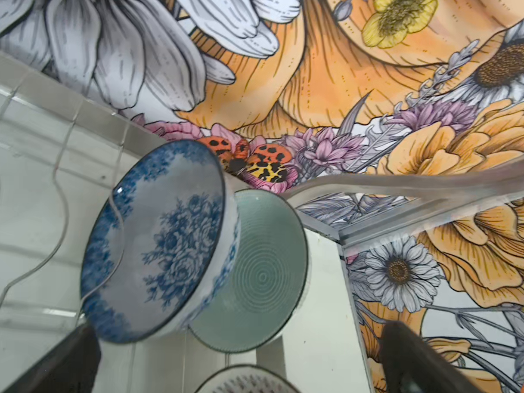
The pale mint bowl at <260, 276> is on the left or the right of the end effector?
Right, as far as I can tell.

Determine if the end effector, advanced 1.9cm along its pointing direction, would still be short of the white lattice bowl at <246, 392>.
yes

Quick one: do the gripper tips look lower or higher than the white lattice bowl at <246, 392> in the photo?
The gripper tips are higher in the photo.

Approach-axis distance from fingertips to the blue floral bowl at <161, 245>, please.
Roughly 10.2cm ahead of the tips.

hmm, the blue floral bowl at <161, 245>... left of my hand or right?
It's left for the blue floral bowl at <161, 245>.

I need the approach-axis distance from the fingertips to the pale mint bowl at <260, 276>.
9.6cm along the approach axis.

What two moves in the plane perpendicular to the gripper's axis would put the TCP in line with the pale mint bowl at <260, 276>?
Go 1.7cm to the right and 7.0cm down.

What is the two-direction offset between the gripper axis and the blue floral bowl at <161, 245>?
You'd move 5.4cm to the left and 4.8cm down.

